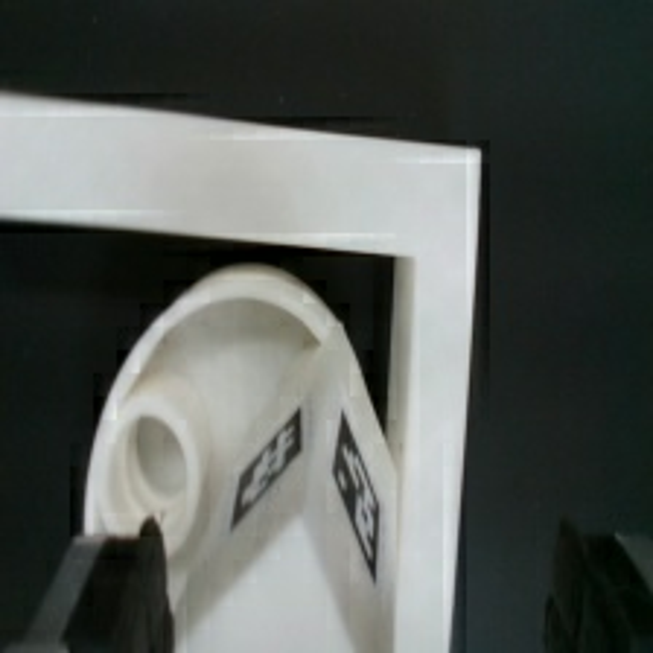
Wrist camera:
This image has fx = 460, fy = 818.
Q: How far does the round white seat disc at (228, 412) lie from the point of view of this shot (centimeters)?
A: 16.8 centimeters
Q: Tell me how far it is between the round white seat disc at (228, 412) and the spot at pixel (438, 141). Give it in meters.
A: 0.097 meters
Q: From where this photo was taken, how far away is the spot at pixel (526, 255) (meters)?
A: 0.182 meters
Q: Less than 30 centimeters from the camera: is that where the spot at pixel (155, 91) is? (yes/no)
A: yes
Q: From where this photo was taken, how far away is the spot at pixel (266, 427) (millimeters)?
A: 134 millimeters
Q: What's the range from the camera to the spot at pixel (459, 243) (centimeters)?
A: 14.8 centimeters
